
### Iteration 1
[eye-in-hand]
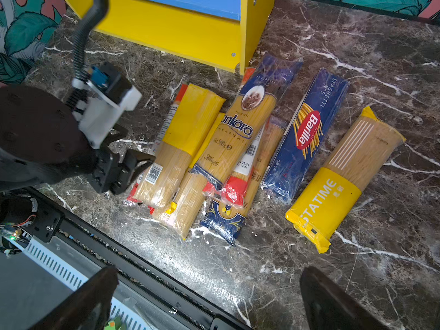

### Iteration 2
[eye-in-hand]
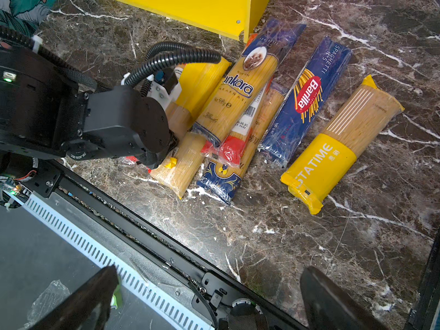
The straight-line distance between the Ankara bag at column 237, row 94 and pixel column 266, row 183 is 0.178 meters.
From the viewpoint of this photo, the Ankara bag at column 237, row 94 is 0.353 meters away.
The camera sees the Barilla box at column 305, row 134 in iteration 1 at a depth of 0.376 meters.
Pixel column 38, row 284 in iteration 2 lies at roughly 0.383 meters from the camera.
